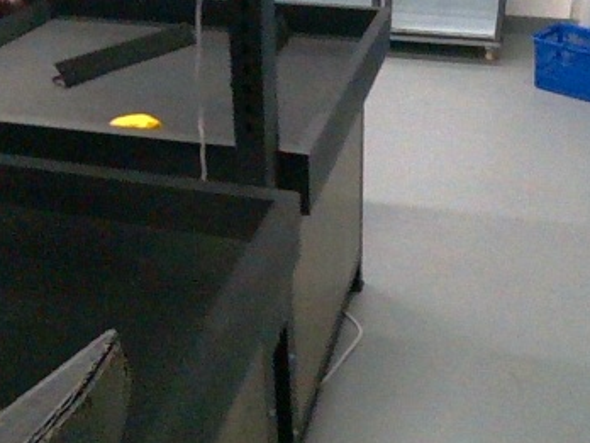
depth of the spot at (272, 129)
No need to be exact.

Estimated at 87 cm.

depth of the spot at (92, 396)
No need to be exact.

Estimated at 9 cm.

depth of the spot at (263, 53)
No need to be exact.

Estimated at 80 cm.

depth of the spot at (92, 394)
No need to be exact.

Estimated at 9 cm.

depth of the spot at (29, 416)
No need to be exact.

Estimated at 8 cm.

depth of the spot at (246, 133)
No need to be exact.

Estimated at 86 cm.

